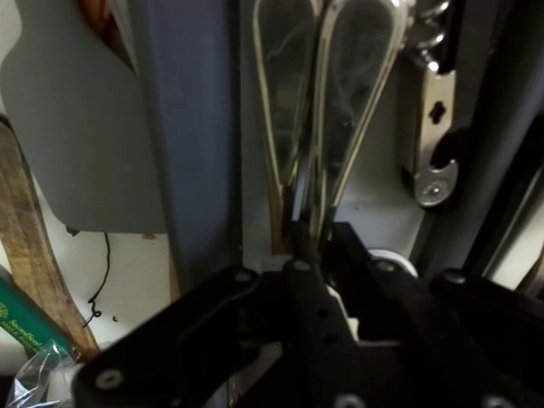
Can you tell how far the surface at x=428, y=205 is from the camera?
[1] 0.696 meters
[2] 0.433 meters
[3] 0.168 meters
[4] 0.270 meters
3
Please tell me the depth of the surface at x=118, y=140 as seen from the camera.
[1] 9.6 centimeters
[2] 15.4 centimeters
2
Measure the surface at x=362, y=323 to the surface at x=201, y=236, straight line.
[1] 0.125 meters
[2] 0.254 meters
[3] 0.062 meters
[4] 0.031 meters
3
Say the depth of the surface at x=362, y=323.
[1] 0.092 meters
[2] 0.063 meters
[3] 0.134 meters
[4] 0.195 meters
3
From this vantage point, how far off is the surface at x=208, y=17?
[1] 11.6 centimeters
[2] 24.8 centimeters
1
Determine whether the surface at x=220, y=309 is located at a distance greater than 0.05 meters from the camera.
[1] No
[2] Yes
2
